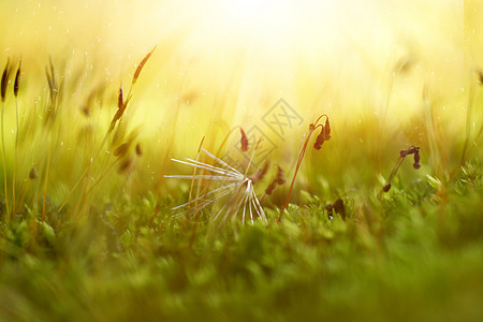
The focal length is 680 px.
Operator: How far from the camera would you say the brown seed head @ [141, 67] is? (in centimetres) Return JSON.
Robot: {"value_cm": 9.5}
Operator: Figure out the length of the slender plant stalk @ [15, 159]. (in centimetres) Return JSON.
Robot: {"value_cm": 1.8}
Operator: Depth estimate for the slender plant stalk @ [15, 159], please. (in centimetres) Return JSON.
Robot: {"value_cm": 10.9}
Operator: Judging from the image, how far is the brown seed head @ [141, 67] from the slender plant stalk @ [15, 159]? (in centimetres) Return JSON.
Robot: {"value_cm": 2.9}
